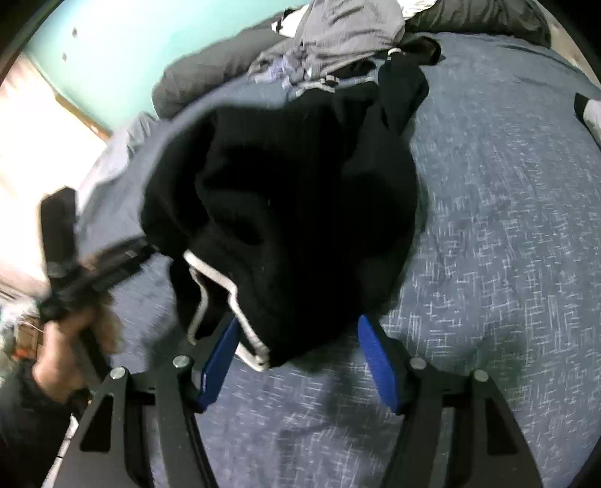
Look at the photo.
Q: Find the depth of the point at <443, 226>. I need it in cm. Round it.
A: 18 centimeters.
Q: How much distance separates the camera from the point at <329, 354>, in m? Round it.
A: Close to 0.17 meters.
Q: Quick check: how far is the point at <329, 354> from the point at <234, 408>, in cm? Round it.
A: Estimated: 11 centimeters.
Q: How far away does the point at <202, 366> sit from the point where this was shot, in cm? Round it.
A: 7 centimeters.
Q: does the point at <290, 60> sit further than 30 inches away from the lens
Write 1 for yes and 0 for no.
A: 0
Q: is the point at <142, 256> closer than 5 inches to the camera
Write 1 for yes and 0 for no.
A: 0
